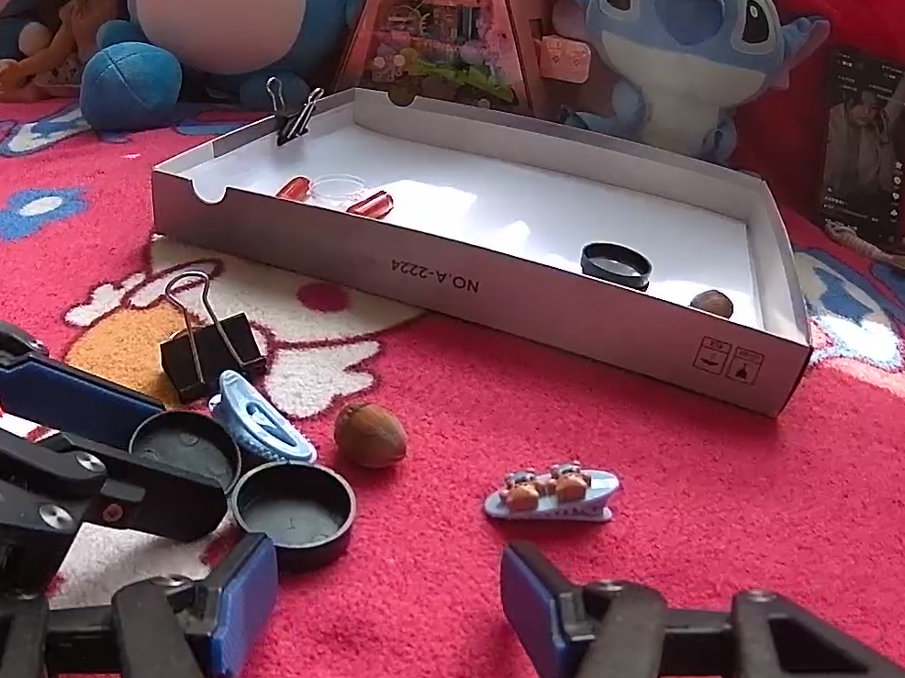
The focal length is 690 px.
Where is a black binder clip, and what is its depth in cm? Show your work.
Position in the image: (198, 353)
Endpoints: (159, 350), (244, 313)
Apparent size = √((244 − 159)² + (350 − 313)²) = 93 px
Physical size ≈ 3.3 cm
Distance = focal length × physical size / apparent size = 690 × 3.3 / 93 = 24.5 cm
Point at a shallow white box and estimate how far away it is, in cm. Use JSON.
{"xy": [499, 200], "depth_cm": 38.6}
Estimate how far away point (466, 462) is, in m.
0.216
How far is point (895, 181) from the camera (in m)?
0.414
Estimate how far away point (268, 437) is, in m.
0.203
